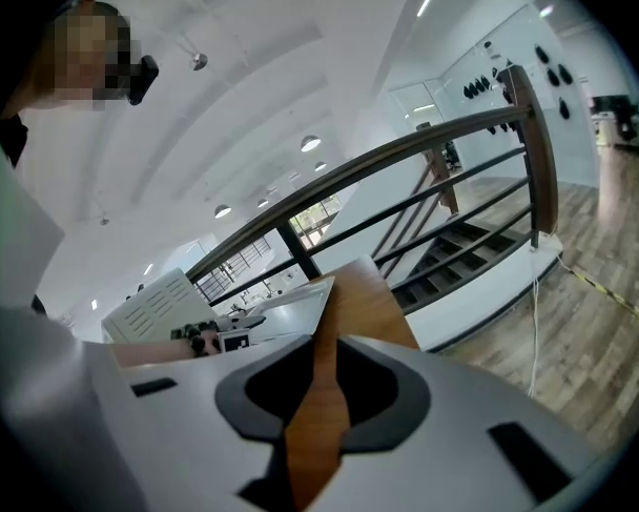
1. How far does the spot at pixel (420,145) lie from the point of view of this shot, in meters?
0.441 meters
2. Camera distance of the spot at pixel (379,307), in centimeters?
27.0 centimeters
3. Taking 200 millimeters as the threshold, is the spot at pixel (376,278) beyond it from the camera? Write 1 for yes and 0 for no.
1
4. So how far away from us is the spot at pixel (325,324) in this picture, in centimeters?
30.6 centimeters
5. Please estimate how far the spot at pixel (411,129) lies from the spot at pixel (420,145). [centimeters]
316.1 centimeters
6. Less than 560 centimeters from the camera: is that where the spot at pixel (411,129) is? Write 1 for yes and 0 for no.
1
